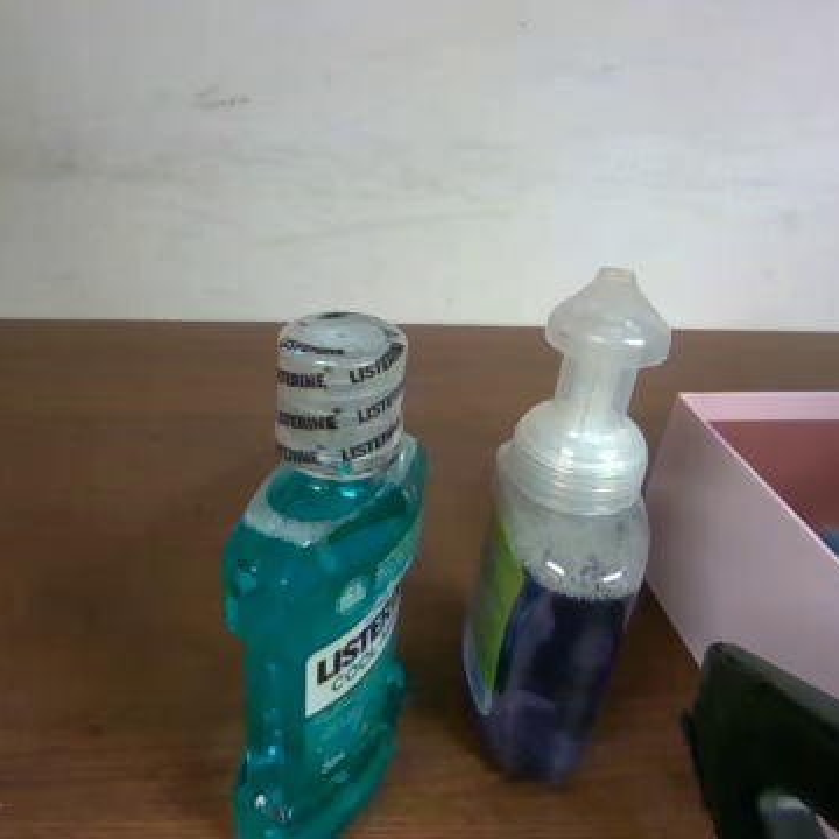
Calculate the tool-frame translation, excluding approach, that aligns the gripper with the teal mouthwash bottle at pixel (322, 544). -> 0.002 metres to the left, 0.034 metres down
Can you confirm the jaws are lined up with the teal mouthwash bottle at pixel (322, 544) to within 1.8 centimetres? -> No
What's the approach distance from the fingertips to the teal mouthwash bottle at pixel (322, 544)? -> 0.079 metres
